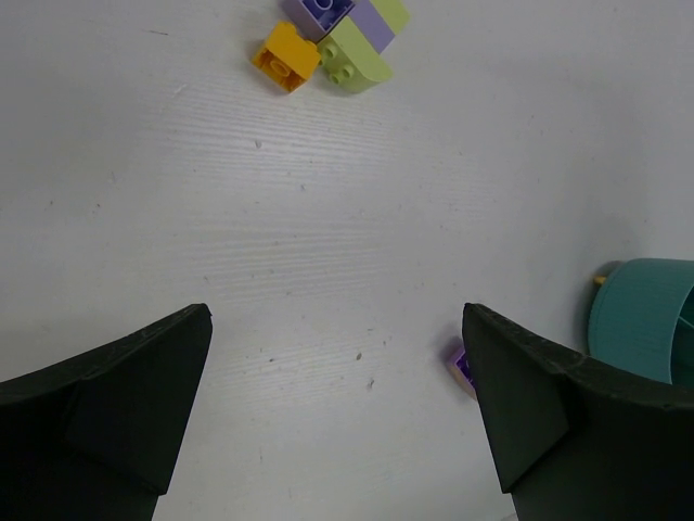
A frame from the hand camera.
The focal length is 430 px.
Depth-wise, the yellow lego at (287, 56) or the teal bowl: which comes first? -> Pretty sure it's the yellow lego.
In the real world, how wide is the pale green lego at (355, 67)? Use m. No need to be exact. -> About 0.04 m, judging by the image.
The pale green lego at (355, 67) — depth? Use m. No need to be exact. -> It's roughly 0.27 m from the lens.
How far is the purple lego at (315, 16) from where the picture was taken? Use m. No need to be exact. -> Close to 0.27 m.
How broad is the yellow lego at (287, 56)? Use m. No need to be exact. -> It measures about 0.03 m.
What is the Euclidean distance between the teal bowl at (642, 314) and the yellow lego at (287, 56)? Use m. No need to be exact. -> It's about 0.38 m.
